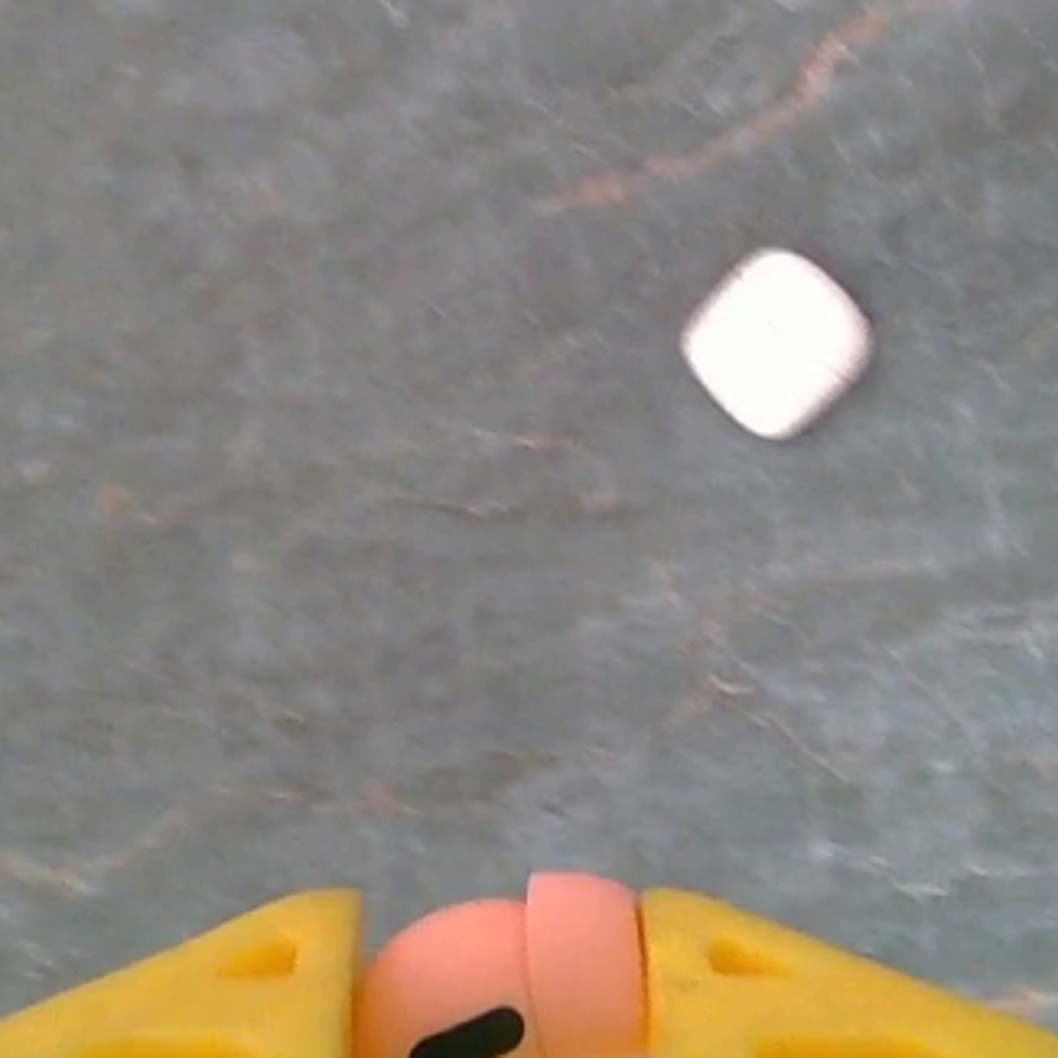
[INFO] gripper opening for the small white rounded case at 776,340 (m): 0.045
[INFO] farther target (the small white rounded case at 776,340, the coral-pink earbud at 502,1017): small white rounded case
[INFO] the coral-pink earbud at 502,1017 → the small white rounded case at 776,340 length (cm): 28.0
